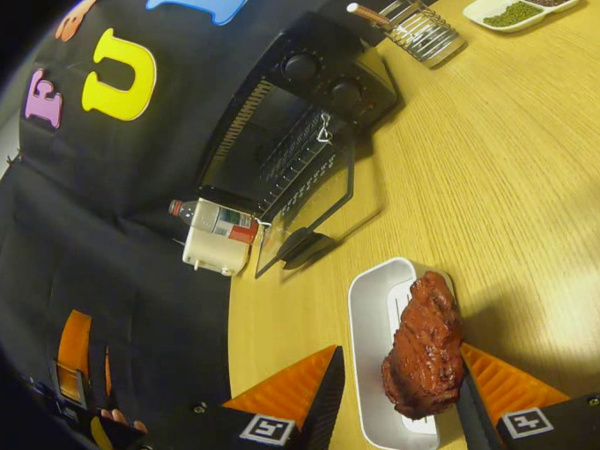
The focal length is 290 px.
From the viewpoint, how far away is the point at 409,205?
0.790 ft

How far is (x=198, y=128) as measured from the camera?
76.5cm

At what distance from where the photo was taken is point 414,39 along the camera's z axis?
0.830ft

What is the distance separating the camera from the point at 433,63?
0.272m

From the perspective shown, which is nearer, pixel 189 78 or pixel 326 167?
pixel 326 167

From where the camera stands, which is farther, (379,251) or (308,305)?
(308,305)

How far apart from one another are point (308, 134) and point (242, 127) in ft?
0.472

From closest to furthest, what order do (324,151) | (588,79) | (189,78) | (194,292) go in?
(588,79) → (324,151) → (189,78) → (194,292)

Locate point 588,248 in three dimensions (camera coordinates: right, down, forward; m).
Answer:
(0.145, 0.014, 0.088)

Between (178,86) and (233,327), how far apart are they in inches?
28.54

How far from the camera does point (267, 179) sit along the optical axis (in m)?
0.546

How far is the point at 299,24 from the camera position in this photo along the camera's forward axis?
263 millimetres

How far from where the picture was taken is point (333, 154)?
1.136 ft

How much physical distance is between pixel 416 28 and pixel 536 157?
24.2 cm

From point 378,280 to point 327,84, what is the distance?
0.251 meters

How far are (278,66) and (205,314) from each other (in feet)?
4.133

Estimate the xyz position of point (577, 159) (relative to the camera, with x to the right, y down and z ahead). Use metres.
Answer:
(0.160, -0.049, 0.104)

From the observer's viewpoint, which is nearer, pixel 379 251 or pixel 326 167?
pixel 379 251

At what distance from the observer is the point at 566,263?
0.323 ft

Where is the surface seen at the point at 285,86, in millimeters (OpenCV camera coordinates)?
(-29, -181, 297)

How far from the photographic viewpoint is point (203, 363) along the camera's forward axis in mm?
1061

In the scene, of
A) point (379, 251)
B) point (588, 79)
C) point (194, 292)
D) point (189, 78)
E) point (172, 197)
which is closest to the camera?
point (588, 79)
